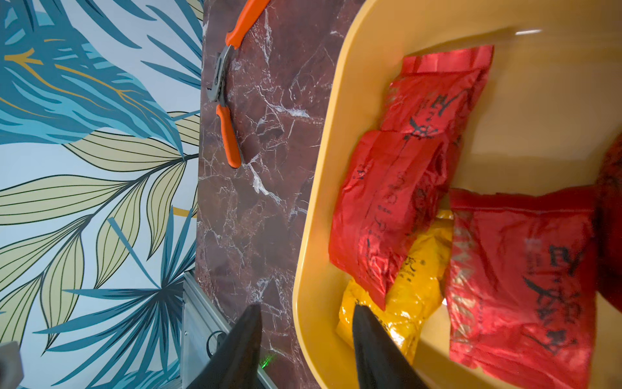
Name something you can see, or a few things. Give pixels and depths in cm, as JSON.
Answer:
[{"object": "table", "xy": [270, 168], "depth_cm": 29.2}, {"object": "yellow sachet", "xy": [414, 290], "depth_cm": 13.6}, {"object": "red sachet", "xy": [386, 202], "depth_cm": 12.5}]

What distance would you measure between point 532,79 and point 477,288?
0.11 m

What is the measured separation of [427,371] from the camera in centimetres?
16.0

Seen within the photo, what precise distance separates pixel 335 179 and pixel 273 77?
0.617 feet

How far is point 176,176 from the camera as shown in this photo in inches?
19.60

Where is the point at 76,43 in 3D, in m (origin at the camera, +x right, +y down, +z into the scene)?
(-0.376, -0.226, 0.358)

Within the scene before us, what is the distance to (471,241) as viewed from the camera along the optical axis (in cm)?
11.7

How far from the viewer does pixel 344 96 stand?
13.9cm

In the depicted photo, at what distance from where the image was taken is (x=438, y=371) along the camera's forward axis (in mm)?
156

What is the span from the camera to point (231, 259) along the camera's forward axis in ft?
1.24

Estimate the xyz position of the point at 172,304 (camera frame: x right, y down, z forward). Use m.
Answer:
(-0.331, 0.263, 0.544)

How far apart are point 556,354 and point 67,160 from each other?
1.966 feet

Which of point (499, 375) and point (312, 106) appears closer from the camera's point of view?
point (499, 375)

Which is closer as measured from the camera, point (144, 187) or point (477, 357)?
point (477, 357)

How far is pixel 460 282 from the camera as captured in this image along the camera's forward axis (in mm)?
118

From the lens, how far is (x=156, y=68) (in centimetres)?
43.9

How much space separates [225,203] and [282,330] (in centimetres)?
21.1

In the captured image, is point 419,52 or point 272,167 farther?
point 272,167
